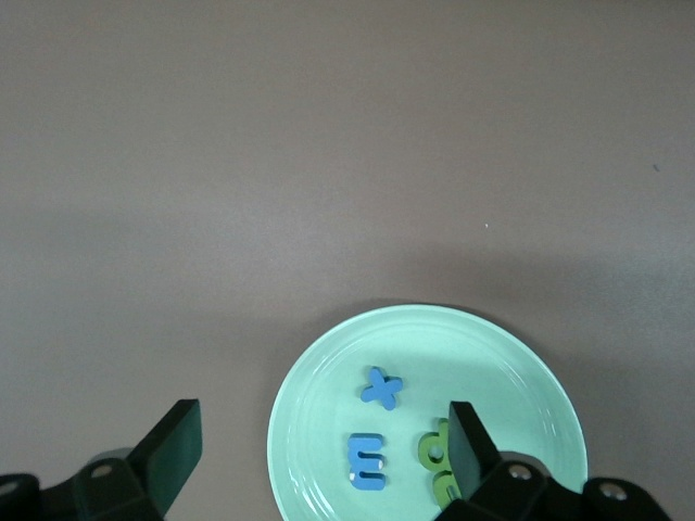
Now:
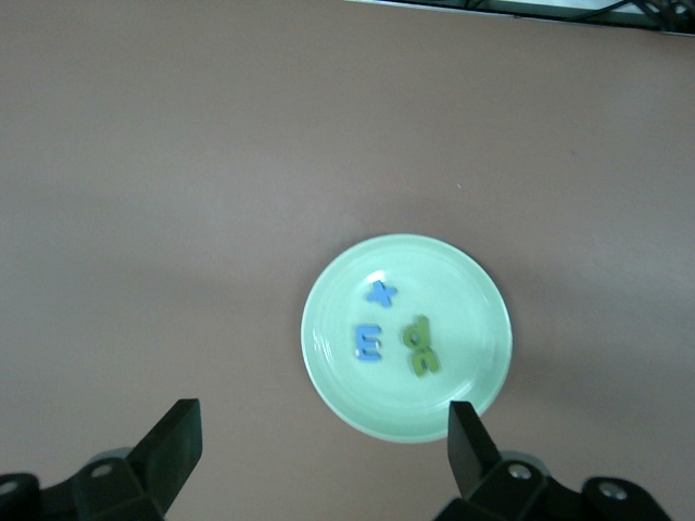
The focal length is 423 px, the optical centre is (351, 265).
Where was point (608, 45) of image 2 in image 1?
out of view
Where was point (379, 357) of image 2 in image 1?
[385, 481]
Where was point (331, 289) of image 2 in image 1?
[309, 385]
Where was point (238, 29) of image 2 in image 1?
[168, 28]
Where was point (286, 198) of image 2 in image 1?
[241, 253]
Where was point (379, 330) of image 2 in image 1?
[382, 442]
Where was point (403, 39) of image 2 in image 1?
[393, 23]
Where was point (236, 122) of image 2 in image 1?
[169, 152]
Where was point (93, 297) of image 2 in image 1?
out of view
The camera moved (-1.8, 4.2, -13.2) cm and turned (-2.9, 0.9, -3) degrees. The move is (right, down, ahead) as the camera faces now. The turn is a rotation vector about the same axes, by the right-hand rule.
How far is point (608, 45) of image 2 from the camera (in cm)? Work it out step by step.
Match in image 1: out of view, so can't triangulate
Depth: about 39.1 cm
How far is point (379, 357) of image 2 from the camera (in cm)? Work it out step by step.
Match in image 1: (385, 481)
Lens distortion: small
Without the rotation = (385, 481) rotated by (2.9, -0.9, 3) degrees = (367, 456)
Disparity in y = 456 - 357 = 99 px
Pixels from centre = 456 - 265 = 191 px
Depth = (focal length * move down - pixels from centre * move ahead) / disparity = (423 * 4.2 - 191 * (-13.2)) / 99 = (1776.6 - (-2521.2)) / 99 = 4297.8 / 99 = 43.4 cm
